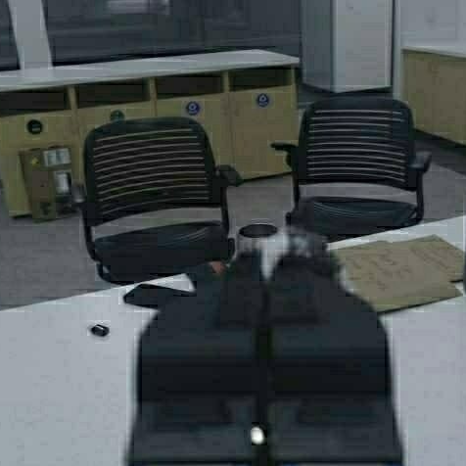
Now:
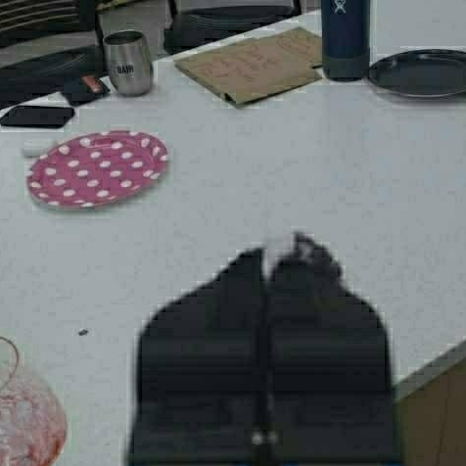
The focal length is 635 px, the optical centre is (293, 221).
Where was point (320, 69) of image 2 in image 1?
[460, 285]
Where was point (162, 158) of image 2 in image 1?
hidden
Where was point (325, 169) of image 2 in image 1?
out of view
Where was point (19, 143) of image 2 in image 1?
[138, 324]
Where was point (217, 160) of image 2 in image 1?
hidden
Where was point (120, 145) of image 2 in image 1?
hidden
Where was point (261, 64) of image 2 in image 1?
[396, 271]
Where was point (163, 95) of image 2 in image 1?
hidden
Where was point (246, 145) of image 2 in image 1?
hidden
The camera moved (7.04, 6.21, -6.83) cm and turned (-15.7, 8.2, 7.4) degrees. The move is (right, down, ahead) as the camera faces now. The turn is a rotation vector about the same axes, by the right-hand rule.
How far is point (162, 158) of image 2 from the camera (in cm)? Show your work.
Match in image 1: hidden, so can't triangulate
Depth ≈ 96.4 cm
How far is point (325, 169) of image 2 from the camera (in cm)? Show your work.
Match in image 1: out of view, so can't triangulate
Depth ≈ 91.9 cm
